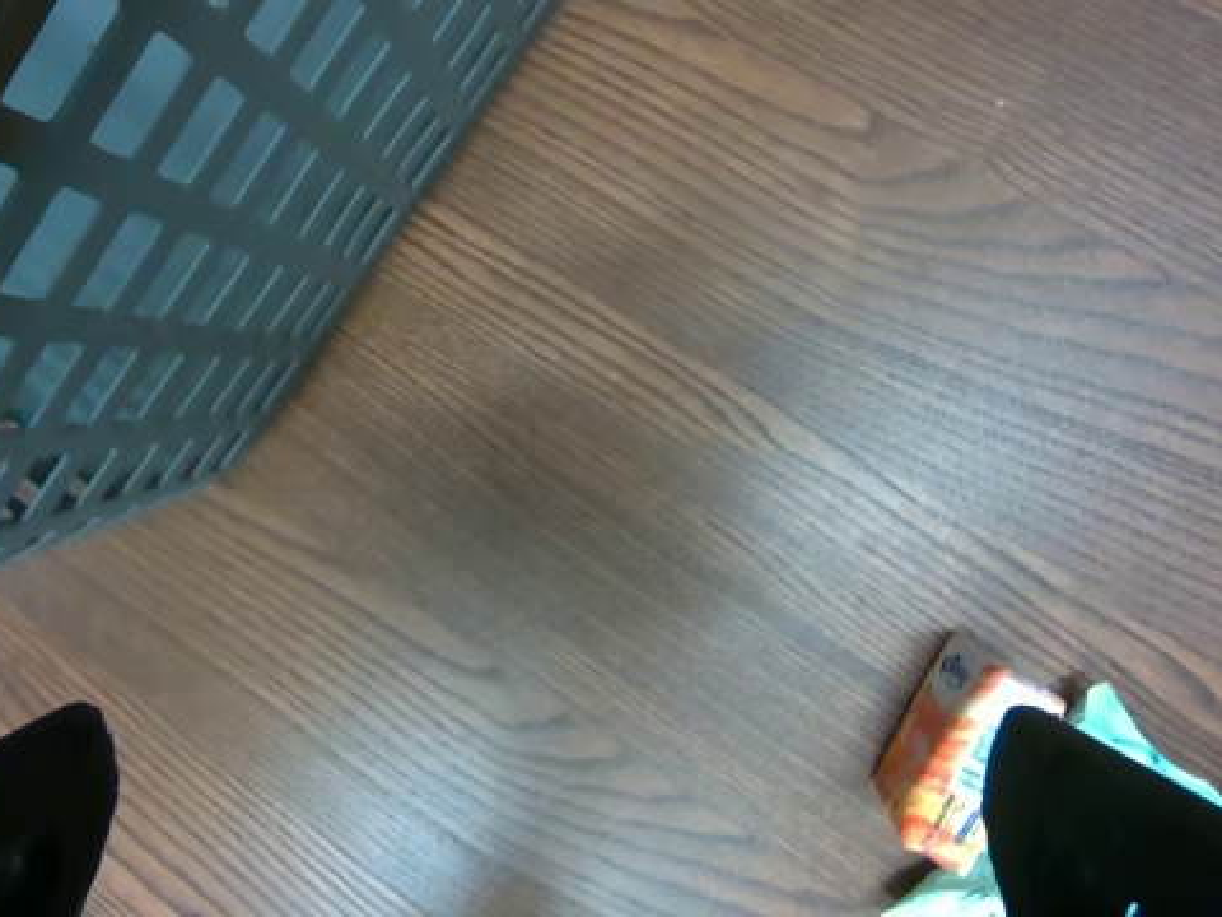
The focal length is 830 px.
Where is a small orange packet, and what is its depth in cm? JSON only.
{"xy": [933, 765], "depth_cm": 29.7}
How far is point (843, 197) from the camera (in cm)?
34.1
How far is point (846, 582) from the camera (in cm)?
34.7
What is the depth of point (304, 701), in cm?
39.2
